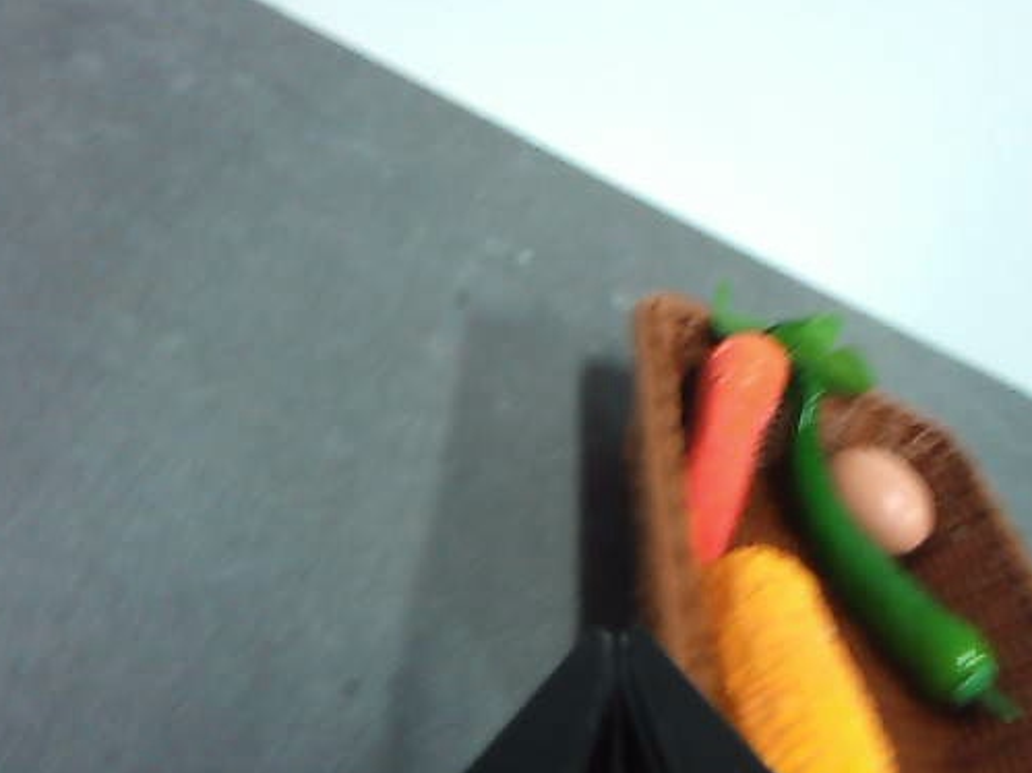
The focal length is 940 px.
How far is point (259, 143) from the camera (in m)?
0.501
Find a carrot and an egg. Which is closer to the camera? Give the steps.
Carrot: pixel (733, 439), depth ≈ 38.6 cm
Egg: pixel (882, 499), depth ≈ 43.9 cm
Comparison: 38.6 < 43.9
Closer to the camera: carrot
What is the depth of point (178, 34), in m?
0.556
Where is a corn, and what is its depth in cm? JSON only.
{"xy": [805, 676], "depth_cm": 26.3}
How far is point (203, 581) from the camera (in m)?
0.272
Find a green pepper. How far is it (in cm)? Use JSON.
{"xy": [869, 571], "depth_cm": 40.3}
